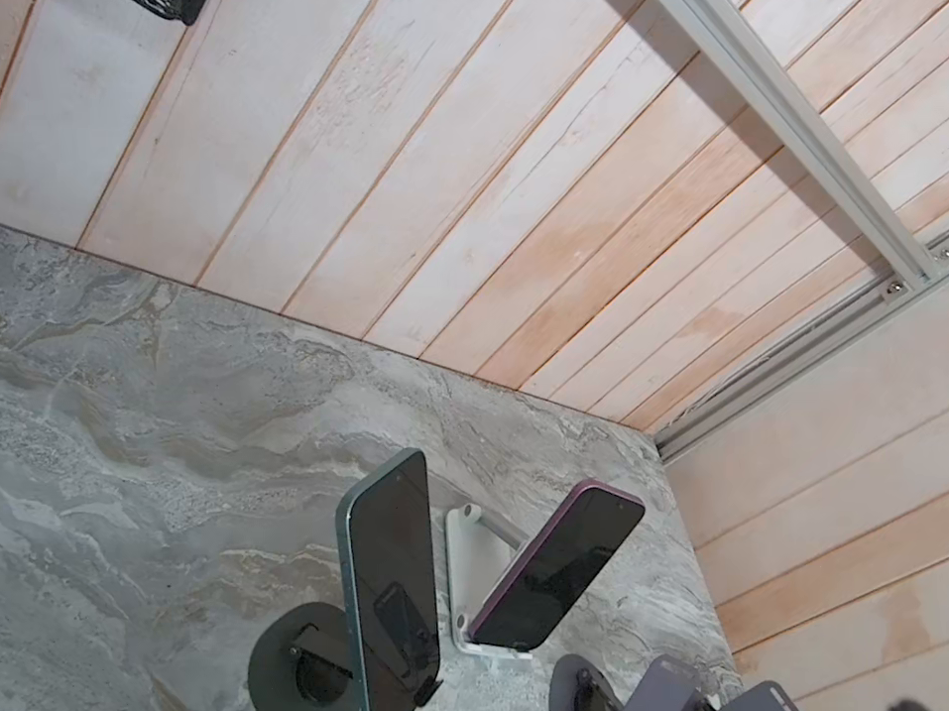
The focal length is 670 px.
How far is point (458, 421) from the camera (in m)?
0.636
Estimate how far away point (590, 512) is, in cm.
46.5
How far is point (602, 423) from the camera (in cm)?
82.6
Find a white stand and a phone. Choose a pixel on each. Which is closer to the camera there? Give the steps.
White stand: at (479, 549), depth: about 55.0 cm
Phone: at (578, 540), depth: about 47.8 cm
Comparison: 47.8 < 55.0
Answer: phone
